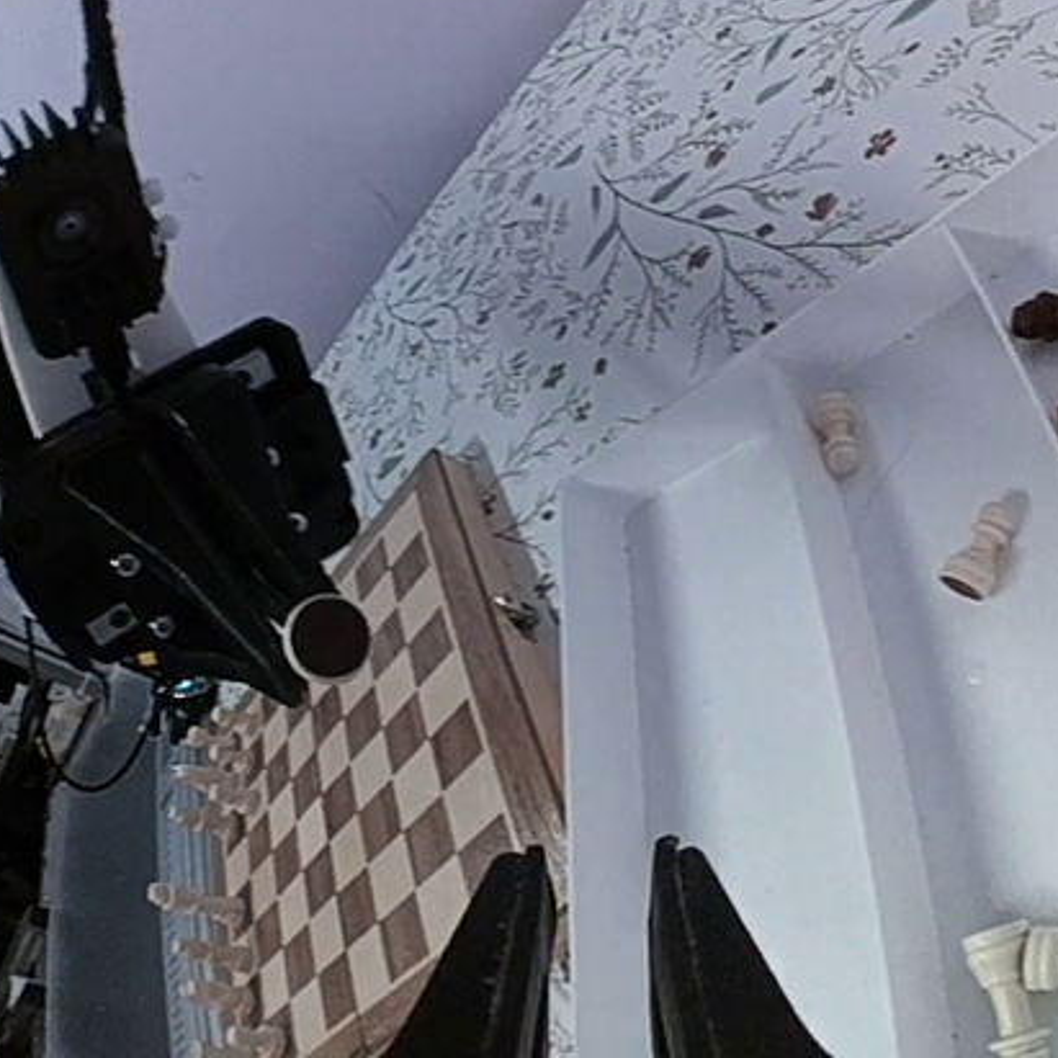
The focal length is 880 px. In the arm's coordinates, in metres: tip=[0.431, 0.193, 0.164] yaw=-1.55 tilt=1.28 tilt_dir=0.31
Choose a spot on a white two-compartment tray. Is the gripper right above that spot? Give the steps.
White two-compartment tray: pixel (902, 763)
Where the gripper would land: (1010, 927)
Error right in the image: about -0.027 m
Error up in the image: about 0.057 m
Image right, in the arm's axes = (cos(yaw), sin(yaw)) = (cos(-1.55), sin(-1.55)) = (0.021, -1.000)
Image up, in the arm's axes = (-sin(yaw), cos(yaw)) = (1.000, 0.021)
Move = error right * image right + error up * image up = -0.027 * (0.021, -1.000) + 0.057 * (1.000, 0.021) = (0.056, 0.028) m
Goal = tip + move = (0.431, 0.193) + (0.056, 0.028) = (0.487, 0.221) m
Length of the move = sqrt(0.056^2 + 0.028^2) = 0.063 m
Lined up (within 0.02 m)? 0.063 >= 0.02, so no
